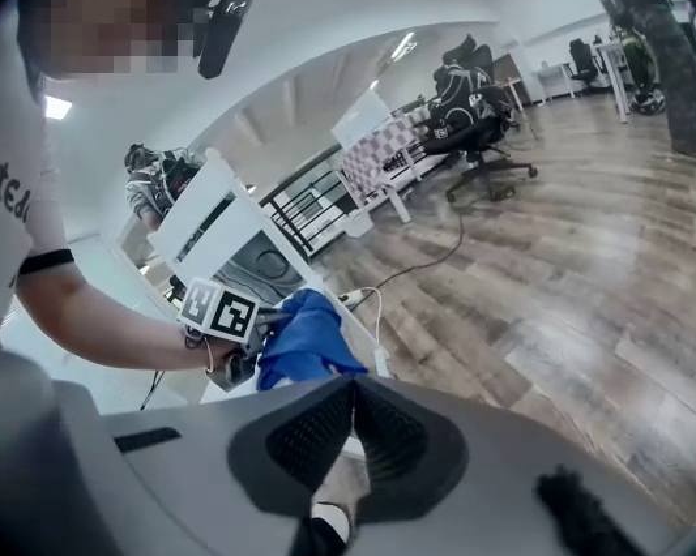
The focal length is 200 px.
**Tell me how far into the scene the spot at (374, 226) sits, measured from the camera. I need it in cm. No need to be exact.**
204 centimetres.

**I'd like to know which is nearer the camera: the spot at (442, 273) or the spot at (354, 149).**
The spot at (442, 273).

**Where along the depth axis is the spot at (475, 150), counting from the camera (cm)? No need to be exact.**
106 centimetres.

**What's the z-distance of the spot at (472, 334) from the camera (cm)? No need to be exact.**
57 centimetres.

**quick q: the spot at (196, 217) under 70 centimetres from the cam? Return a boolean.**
True

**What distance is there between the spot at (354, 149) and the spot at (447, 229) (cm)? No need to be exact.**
91 centimetres.

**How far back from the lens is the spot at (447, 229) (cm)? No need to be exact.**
113 centimetres.

